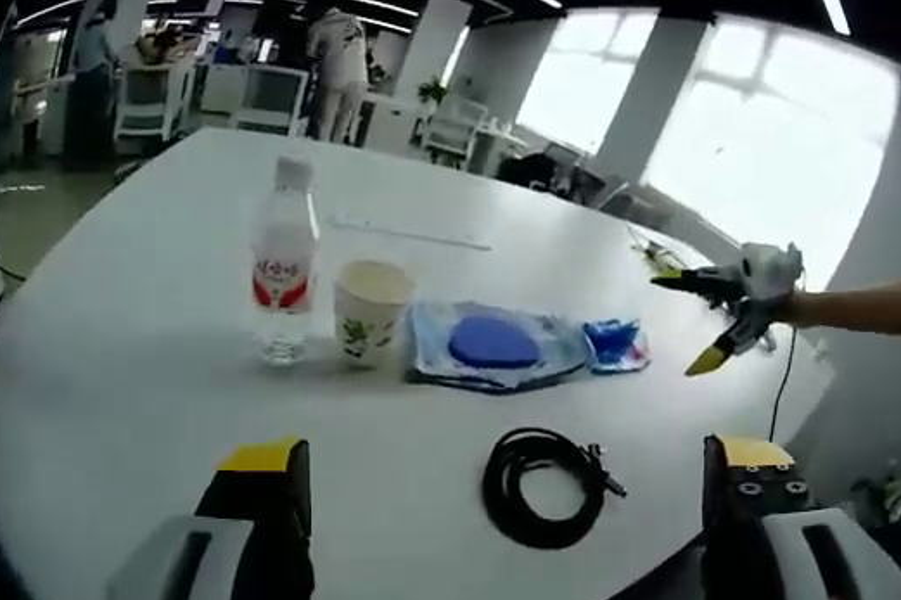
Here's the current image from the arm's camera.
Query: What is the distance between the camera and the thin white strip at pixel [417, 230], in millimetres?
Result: Approximately 630 millimetres.
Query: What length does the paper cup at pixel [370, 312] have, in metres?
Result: Approximately 0.088 metres.
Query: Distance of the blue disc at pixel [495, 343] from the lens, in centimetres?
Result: Approximately 40.6 centimetres.
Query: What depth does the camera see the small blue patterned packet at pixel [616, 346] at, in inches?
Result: Approximately 19.6 inches.
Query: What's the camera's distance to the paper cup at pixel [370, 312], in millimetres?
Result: Approximately 283 millimetres.
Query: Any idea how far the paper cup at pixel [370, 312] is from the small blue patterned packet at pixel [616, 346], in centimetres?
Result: Approximately 35.2 centimetres.
